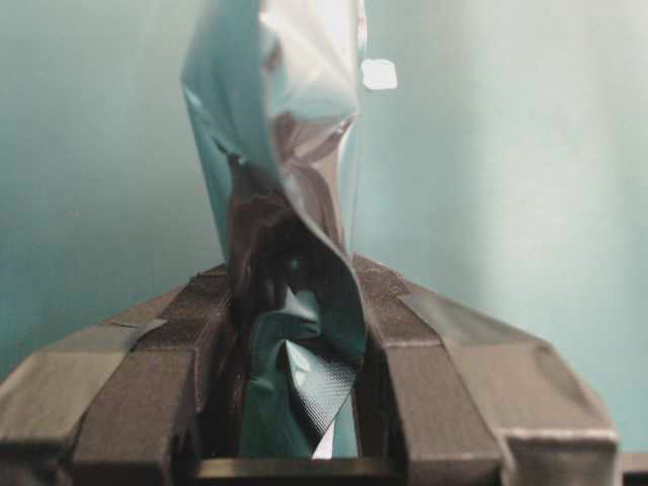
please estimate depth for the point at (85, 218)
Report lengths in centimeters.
Around 17.0cm.
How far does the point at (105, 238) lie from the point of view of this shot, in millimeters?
Looks like 168mm.
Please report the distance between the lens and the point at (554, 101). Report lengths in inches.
Close to 7.2in.
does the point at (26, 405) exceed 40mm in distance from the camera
yes
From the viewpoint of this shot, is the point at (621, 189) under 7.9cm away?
no
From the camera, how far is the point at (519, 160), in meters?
Roughly 0.177m from the viewpoint.
